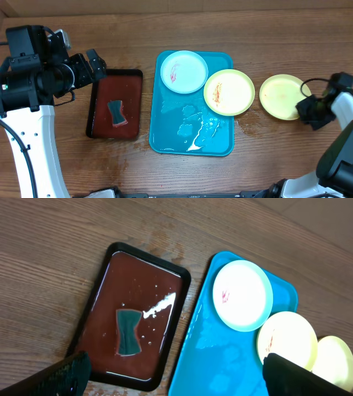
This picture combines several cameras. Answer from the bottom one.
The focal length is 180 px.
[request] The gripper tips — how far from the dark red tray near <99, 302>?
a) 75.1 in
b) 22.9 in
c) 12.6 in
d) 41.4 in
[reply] c)
